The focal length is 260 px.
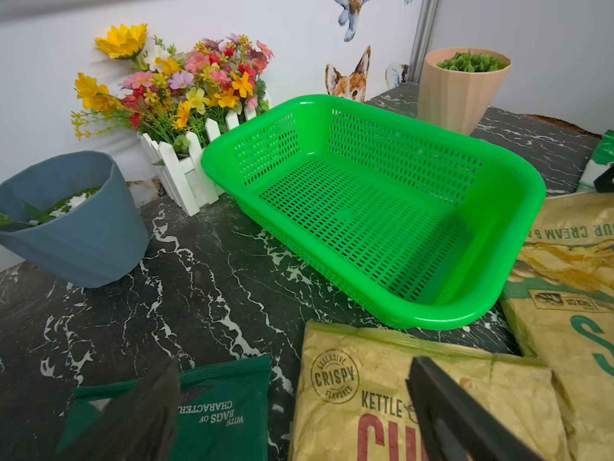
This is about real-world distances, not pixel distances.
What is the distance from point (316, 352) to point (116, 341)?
0.230m

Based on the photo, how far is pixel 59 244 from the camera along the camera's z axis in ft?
0.849

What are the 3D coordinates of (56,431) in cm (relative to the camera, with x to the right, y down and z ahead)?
(-23.7, 17.8, 23.8)

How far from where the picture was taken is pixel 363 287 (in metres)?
0.217

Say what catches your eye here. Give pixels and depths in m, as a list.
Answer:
- dark green bag [224,407]: 0.229 m
- green basket [435,316]: 0.197 m
- tan red-lettered CHIPS bag [352,398]: 0.235 m

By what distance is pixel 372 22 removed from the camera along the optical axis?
58.3 centimetres

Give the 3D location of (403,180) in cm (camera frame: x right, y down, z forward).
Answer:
(15.5, -7.7, 42.2)

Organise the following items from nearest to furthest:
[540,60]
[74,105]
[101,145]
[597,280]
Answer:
1. [597,280]
2. [74,105]
3. [101,145]
4. [540,60]

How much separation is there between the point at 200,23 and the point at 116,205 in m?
0.290

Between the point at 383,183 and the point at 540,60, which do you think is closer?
the point at 383,183

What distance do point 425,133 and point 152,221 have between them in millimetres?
441

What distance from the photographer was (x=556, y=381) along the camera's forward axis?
0.797ft

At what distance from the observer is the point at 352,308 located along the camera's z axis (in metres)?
0.307

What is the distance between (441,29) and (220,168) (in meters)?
0.701

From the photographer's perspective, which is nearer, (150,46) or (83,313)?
(83,313)

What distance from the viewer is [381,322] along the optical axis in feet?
0.938

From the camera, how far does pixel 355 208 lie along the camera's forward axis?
41.0cm

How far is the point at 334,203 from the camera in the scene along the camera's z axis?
42.1 centimetres
